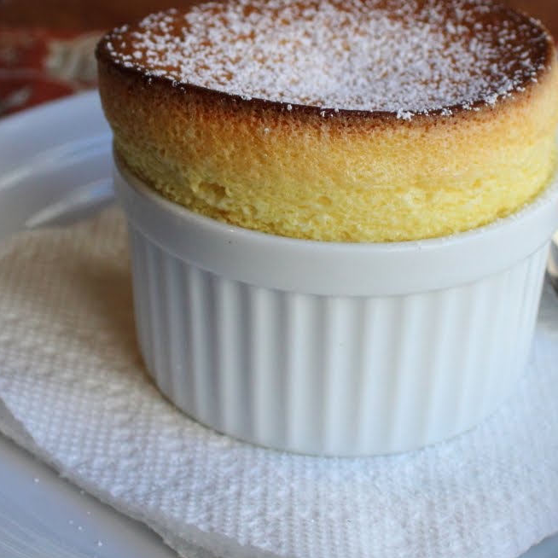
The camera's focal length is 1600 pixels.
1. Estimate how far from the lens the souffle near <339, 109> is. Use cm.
approx. 30.1 centimeters
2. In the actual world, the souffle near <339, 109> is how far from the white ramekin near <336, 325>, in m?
approx. 0.044 meters
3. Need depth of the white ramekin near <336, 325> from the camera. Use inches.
approx. 12.4 inches
